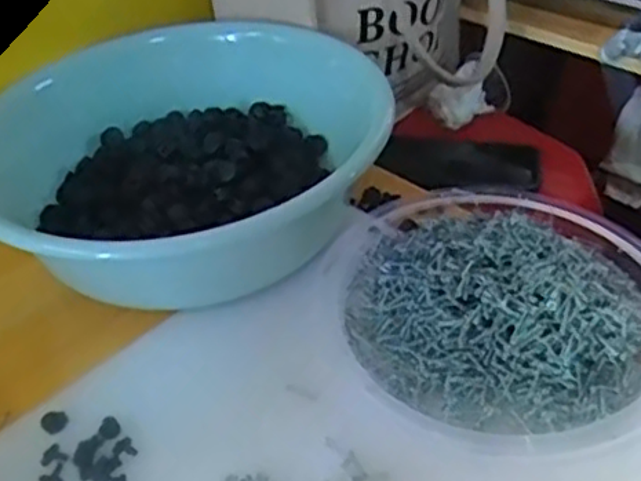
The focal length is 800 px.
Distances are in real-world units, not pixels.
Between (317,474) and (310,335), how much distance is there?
10.7 centimetres

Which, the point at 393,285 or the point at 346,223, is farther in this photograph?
the point at 346,223

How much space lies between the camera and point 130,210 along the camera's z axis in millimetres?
604

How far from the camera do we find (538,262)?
0.529m

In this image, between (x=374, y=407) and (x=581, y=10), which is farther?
(x=581, y=10)

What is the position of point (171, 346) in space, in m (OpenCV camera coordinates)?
(-0.101, 0.072, 0.547)

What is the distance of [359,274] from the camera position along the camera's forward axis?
57.5 cm

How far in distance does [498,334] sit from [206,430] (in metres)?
0.191

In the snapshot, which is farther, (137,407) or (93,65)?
(93,65)

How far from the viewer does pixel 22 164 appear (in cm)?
62.3

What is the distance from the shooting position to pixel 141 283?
0.525m

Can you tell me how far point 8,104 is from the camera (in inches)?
23.43

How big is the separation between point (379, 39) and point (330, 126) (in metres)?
0.108

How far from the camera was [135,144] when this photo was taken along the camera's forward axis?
0.670 m

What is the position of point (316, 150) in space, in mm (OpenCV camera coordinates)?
(-3, -75, 673)

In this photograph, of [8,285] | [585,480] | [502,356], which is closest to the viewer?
[585,480]

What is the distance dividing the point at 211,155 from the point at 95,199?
3.76 inches

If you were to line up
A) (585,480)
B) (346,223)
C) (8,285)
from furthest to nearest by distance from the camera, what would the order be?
(8,285) → (346,223) → (585,480)

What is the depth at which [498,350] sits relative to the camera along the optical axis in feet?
1.633

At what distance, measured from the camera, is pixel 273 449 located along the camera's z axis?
18.70 inches

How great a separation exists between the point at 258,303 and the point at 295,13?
0.268m

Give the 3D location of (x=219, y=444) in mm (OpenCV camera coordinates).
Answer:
(-61, 123, 482)

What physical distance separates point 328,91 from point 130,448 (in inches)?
13.30
